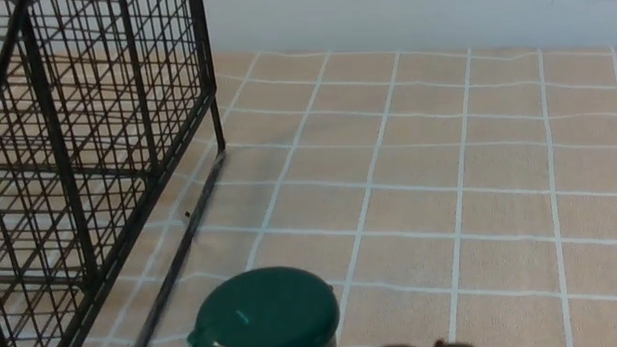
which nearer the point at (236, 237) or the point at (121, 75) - the point at (236, 237)
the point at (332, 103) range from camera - 53.5 cm
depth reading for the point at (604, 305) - 36.2 cm
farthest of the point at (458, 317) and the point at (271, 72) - the point at (271, 72)
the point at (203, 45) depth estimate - 45.3 cm
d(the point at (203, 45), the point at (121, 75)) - 13.8 cm
